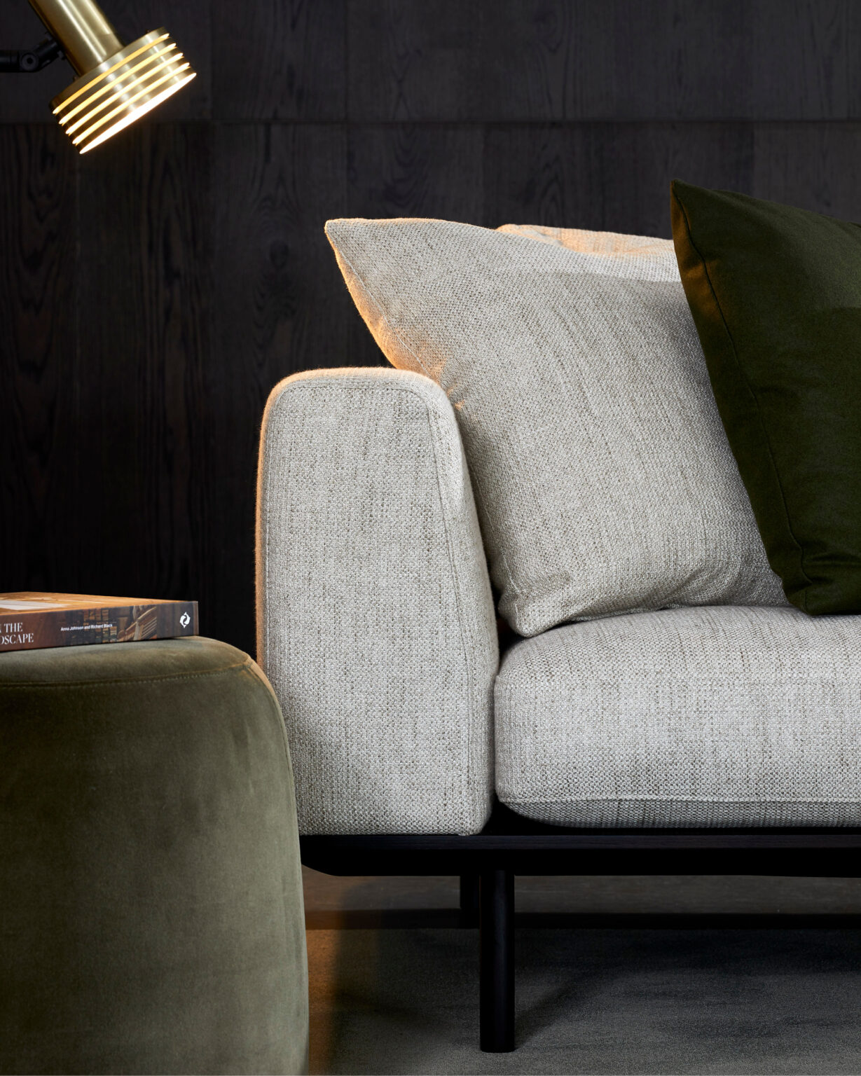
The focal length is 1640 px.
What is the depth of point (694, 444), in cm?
159.2
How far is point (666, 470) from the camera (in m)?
1.560
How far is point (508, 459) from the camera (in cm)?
152.4
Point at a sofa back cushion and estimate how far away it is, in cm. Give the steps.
Location: (568, 410)
Endpoints: (423, 220), (710, 600)
Apparent size = √((710 - 423)² + (600 - 220)²) = 476 px
Physical size ≈ 45.7 cm
Distance = focal length · physical size / apparent size = 1640 · 45.7 / 476 = 157.5 cm
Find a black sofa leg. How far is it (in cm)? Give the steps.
Location: (496, 961)
Endpoints: (496, 871), (499, 1051)
Apparent size = √((499 - 496)² + (1051 - 871)²) = 180 px
Physical size ≈ 16.1 cm
Distance = focal length · physical size / apparent size = 1640 · 16.1 / 180 = 146.7 cm
